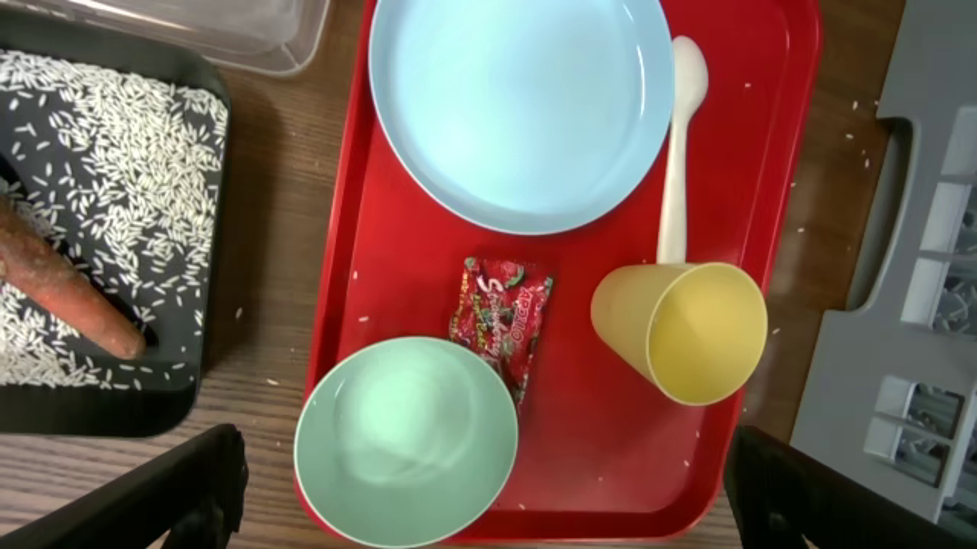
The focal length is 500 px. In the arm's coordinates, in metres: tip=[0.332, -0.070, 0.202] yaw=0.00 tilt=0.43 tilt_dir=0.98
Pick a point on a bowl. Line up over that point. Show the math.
Bowl: pixel (405, 432)
Going straight down, the gripper lands at: (400, 297)
Error right in the image ≈ 0.002 m
Error up in the image ≈ -0.085 m
Image right, in the arm's axes = (cos(yaw), sin(yaw)) = (cos(0.00), sin(0.00)) = (1.000, 0.000)
Image up, in the arm's axes = (-sin(yaw), cos(yaw)) = (0.000, 1.000)
Move = error right * image right + error up * image up = 0.002 * (1.000, 0.000) + (-0.085) * (0.000, 1.000) = (0.002, -0.085) m
New position = tip + move = (0.332, -0.070) + (0.002, -0.085) = (0.334, -0.155) m
Length of the move = sqrt(0.002^2 + (-0.085)^2) = 0.085 m
Lined up already (within 0.02 m)? 0.085 >= 0.02, so no
